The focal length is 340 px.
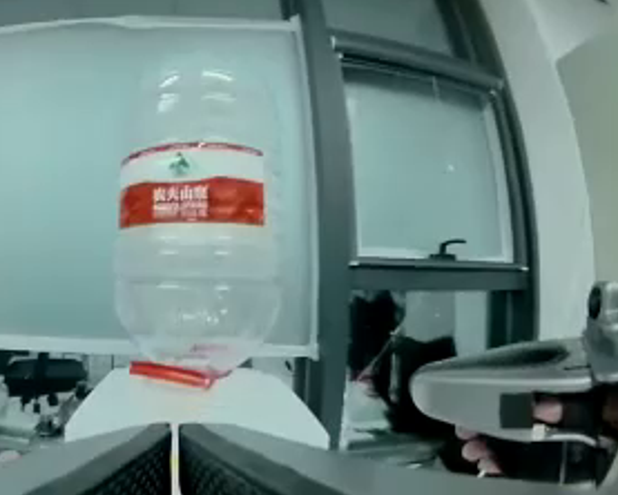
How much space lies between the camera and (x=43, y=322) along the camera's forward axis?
787 millimetres

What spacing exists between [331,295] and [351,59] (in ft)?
2.787

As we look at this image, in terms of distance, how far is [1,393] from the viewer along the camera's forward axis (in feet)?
2.416

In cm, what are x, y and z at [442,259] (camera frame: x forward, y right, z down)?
(123.3, 46.4, 4.0)

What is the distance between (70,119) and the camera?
2.858ft

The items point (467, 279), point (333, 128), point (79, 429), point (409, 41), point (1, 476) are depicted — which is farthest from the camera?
point (409, 41)

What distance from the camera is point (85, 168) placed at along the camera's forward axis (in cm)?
87.8

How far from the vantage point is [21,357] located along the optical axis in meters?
0.773

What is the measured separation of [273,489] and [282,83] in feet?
4.161

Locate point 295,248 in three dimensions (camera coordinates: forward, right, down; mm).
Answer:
(1107, -41, 4)

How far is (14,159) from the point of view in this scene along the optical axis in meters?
0.787

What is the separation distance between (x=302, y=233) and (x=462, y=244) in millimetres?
586

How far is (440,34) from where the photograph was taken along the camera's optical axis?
1.562m

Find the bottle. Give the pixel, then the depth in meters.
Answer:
(201,237), 0.365 meters

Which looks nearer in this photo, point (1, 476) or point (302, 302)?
point (1, 476)

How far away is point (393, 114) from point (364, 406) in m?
1.088

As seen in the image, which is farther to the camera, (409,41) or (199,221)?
(409,41)

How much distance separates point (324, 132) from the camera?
1113 mm
